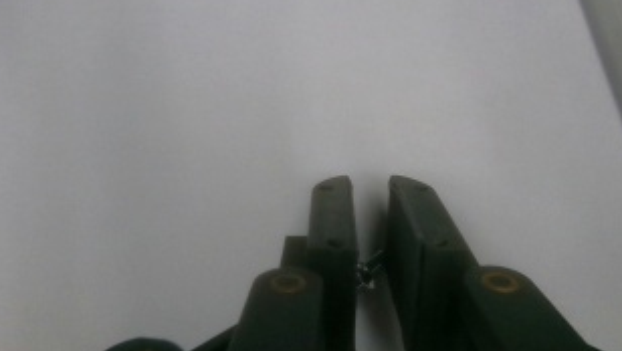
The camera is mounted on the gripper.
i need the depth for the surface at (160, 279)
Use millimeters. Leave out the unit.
114
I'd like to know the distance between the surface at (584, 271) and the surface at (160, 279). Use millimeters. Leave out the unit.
107
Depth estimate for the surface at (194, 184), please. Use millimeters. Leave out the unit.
118
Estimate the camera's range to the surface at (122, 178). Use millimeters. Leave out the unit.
120
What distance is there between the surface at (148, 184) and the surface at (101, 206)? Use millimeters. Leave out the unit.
14
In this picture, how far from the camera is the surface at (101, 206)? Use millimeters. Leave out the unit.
119
